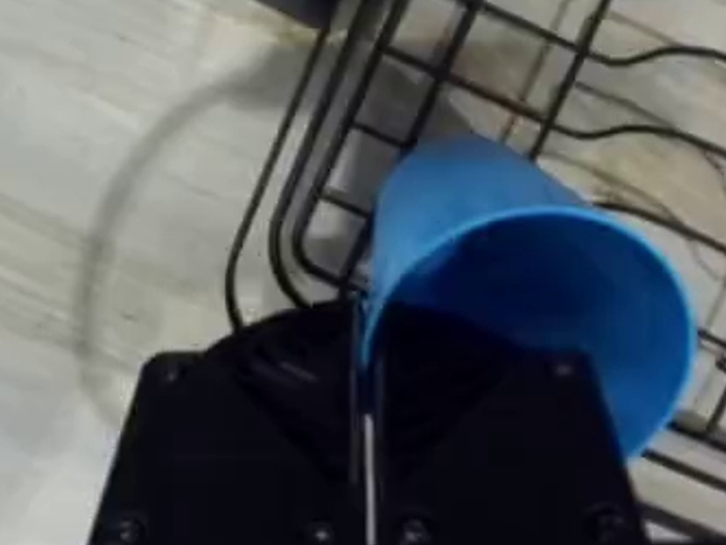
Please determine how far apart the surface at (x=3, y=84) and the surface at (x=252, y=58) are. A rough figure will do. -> 9 cm.
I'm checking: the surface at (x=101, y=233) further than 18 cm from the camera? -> Yes.
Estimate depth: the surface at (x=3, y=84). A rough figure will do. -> 28 cm.
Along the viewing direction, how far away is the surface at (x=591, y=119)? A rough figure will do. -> 30 cm.
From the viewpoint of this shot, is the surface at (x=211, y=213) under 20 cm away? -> No.
